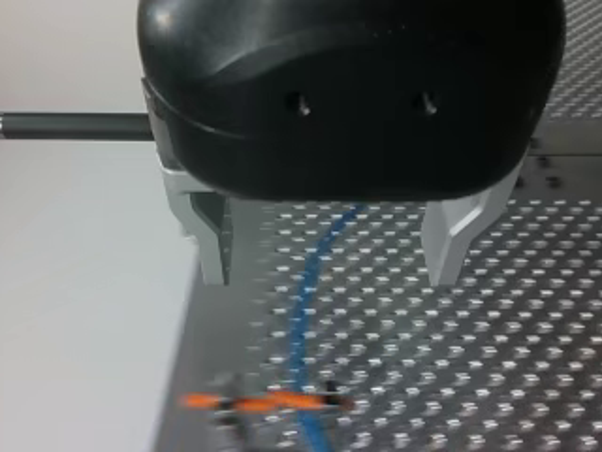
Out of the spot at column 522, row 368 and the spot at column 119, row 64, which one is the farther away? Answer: the spot at column 119, row 64
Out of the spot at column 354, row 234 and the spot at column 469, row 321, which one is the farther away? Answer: the spot at column 354, row 234
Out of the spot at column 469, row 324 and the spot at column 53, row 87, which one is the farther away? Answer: the spot at column 53, row 87
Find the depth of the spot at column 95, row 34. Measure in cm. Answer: about 167.9 centimeters
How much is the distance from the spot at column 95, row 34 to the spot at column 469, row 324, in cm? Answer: about 161.2 centimeters
